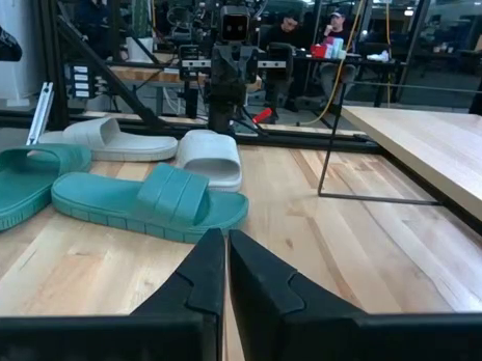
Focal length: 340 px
Input: Is the teal slide near (164, 206) sitting left or right of the fingertips?
Output: left
Input: How far ahead of your fingertips is the teal slide near (164, 206), counting only the way the gripper faces?
Output: about 0.265 metres
